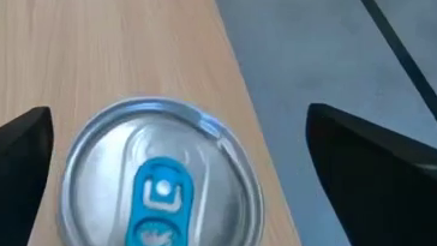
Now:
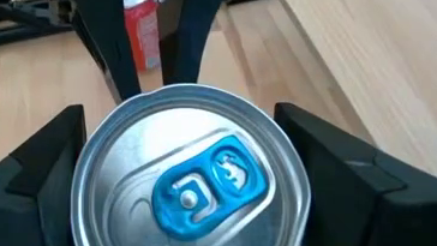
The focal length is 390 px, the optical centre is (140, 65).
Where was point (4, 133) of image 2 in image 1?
out of view
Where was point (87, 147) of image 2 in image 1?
moved
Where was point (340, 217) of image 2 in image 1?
on the gripper
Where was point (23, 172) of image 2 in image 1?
on the gripper
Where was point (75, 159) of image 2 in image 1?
on the gripper
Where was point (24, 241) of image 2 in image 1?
on the gripper
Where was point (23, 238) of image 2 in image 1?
on the gripper
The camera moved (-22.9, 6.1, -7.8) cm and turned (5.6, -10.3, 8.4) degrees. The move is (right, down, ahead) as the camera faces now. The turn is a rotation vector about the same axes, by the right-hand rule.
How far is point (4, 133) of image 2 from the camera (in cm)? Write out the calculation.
In image 1: out of view, so can't triangulate
Depth by eye ≈ 50.1 cm
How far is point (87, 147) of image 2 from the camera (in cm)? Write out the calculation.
In image 1: it moved, so can't triangulate
Depth by eye ≈ 8.2 cm
